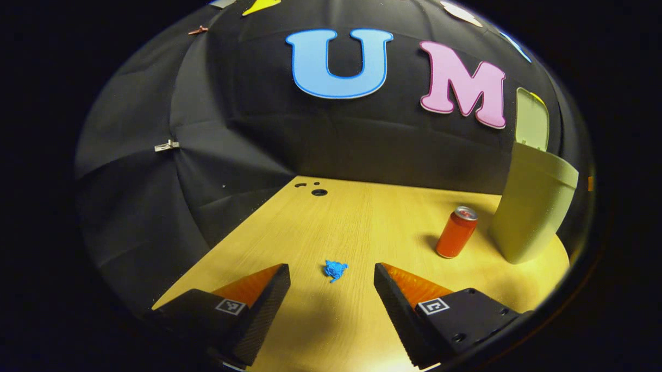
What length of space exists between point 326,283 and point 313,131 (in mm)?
508

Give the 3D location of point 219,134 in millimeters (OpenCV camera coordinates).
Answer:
(-431, -230, 553)

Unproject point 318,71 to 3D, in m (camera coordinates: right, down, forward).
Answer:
(-0.037, -0.402, 0.431)

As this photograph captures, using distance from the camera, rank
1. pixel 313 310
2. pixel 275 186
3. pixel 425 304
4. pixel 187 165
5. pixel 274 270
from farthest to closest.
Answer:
pixel 275 186 > pixel 187 165 > pixel 313 310 > pixel 274 270 > pixel 425 304

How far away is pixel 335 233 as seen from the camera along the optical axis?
0.39 meters

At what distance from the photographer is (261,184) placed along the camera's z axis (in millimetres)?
682

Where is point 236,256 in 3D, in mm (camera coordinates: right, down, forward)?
(-190, 160, 288)

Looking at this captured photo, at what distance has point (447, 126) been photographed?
0.45 m

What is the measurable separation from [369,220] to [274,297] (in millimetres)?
373

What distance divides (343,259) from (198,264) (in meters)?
0.30

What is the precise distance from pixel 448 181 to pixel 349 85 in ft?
1.75

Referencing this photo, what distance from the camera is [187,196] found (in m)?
0.50

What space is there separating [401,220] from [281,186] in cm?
49.6

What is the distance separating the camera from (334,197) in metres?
0.56

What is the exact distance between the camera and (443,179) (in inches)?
22.51

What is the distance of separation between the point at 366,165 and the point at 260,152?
0.41m

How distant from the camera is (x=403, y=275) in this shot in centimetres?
11.5

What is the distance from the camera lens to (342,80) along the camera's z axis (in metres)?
0.44

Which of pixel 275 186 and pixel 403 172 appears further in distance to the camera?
pixel 275 186

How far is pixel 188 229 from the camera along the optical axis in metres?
0.50

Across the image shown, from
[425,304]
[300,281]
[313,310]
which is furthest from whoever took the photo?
[300,281]

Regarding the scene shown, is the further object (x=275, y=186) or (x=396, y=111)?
(x=275, y=186)
